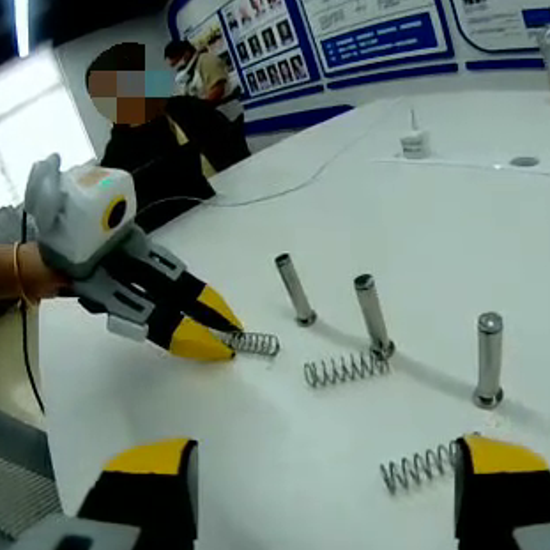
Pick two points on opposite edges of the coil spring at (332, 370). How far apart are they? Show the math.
True span ≈ 5.3 cm
Endpoints: (304, 376), (386, 360)
Span in the image = √((386 − 304)² + (376 − 360)²) = 84 px
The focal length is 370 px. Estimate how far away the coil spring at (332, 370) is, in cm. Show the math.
Distance = focal length × true span ÷ span in the image = 370 × 5.3 ÷ 84 = 23.3 cm
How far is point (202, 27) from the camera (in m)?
3.436
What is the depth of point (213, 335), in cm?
26.9
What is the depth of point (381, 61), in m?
2.364
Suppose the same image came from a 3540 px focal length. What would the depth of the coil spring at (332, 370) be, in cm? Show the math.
Distance = focal length × true span ÷ span in the image = 3540 × 5.3 ÷ 84 = 223.4 cm
